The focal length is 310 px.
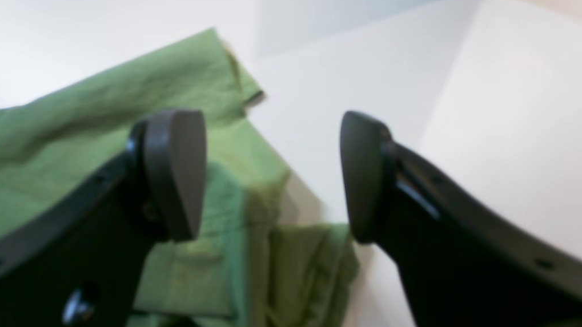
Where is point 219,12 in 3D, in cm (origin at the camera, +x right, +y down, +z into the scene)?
(-5.0, -10.4, 21.0)

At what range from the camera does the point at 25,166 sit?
0.168m

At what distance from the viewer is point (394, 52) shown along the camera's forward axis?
0.726 feet

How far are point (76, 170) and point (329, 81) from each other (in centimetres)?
16.3

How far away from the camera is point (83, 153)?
0.175 m

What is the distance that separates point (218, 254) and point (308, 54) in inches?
5.52

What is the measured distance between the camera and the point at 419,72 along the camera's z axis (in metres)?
0.220

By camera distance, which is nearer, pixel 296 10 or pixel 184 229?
pixel 184 229

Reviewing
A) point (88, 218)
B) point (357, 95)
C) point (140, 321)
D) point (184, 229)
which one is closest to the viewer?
point (88, 218)

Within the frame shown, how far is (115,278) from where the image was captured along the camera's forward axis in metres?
0.073

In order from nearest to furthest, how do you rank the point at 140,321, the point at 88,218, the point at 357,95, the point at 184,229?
1. the point at 88,218
2. the point at 184,229
3. the point at 140,321
4. the point at 357,95

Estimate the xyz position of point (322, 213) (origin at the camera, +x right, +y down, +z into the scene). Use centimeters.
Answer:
(1.8, 2.9, 18.6)

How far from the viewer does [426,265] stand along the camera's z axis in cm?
7.4

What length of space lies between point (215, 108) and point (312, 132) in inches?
2.45

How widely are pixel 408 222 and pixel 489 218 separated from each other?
18 millimetres

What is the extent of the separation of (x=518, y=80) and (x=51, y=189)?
1.025 ft

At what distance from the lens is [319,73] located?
209mm

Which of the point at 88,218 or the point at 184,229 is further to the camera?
the point at 184,229

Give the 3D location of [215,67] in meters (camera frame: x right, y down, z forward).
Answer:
(-0.048, -0.061, 0.194)

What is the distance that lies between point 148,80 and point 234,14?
0.076 m

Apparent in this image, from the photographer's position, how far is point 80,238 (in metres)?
0.062

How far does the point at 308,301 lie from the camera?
168mm
